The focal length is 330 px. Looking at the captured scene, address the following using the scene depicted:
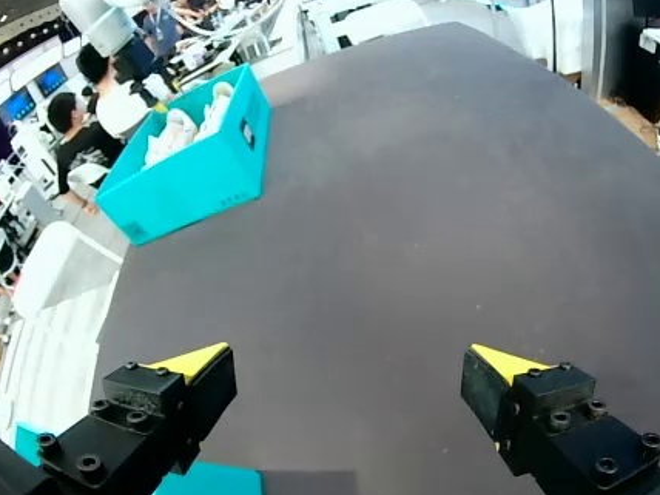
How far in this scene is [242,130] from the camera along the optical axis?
0.530 meters

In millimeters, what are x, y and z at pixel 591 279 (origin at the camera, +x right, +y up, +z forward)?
(273, -40, 262)

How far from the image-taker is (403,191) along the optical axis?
1.421ft

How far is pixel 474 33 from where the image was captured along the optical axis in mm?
737

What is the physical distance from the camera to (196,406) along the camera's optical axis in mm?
84

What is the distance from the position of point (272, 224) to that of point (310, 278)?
5.02 inches

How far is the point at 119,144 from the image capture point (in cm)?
151.6

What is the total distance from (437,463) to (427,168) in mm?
375

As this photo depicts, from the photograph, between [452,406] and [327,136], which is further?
[327,136]

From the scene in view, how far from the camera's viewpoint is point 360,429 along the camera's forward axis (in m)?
0.267

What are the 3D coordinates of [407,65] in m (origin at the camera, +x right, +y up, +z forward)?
(0.187, 0.445, 0.694)

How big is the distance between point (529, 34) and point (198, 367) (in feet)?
7.903

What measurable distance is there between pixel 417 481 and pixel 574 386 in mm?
230

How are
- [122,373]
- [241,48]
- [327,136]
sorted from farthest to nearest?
[241,48]
[327,136]
[122,373]

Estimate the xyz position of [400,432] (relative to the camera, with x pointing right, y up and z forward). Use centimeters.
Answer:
(6.0, -16.6, 25.3)

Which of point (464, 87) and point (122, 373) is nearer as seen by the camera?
point (122, 373)

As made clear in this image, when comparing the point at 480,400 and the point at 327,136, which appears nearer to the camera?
the point at 480,400

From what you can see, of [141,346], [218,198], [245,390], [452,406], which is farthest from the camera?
[218,198]

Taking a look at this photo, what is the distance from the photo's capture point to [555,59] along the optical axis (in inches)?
54.20

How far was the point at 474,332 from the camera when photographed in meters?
0.286

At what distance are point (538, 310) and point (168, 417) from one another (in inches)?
12.58

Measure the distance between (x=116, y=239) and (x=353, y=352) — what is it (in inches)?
106.33

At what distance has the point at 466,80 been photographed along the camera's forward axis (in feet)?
1.868
